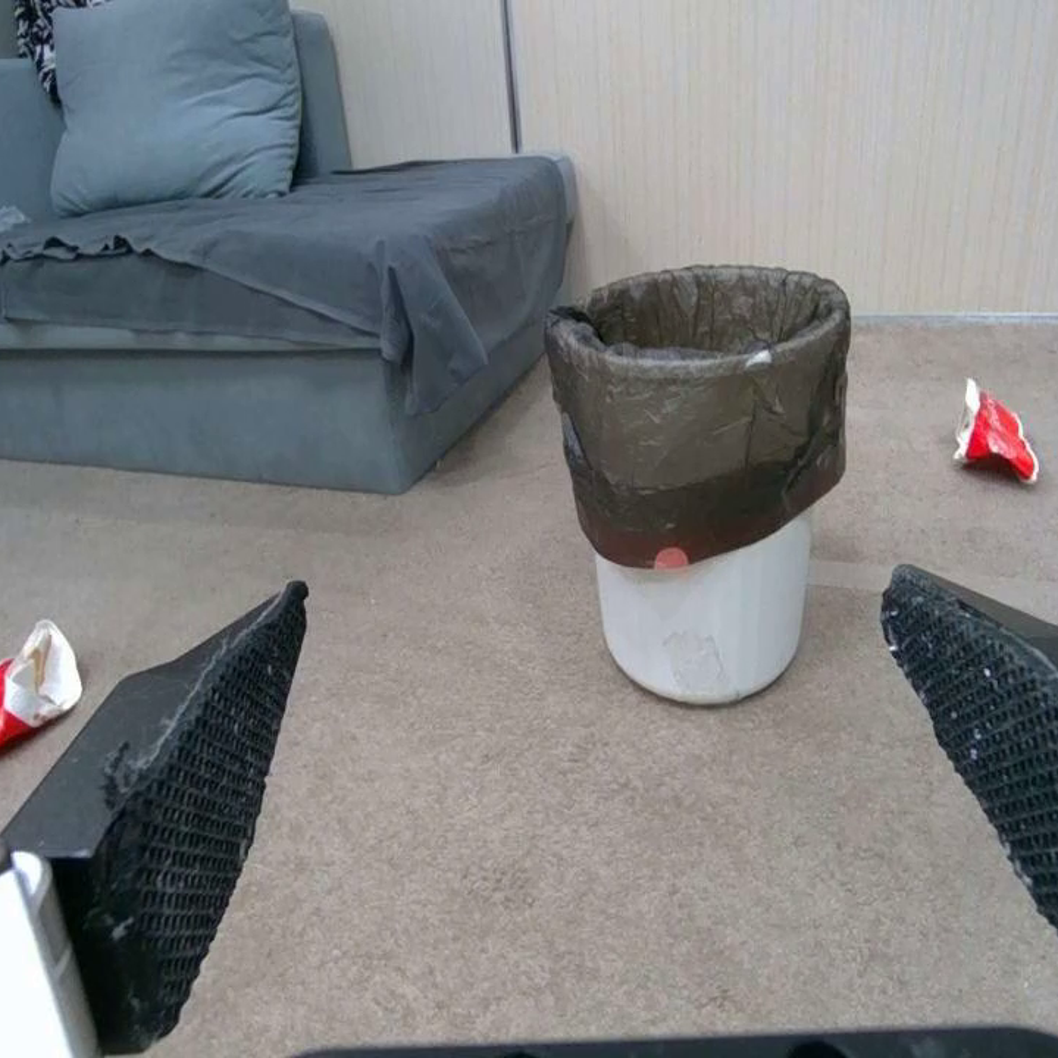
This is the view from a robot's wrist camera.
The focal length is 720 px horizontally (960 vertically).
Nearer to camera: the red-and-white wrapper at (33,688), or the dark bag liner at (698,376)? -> The dark bag liner
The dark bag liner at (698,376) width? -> 9.2 inches
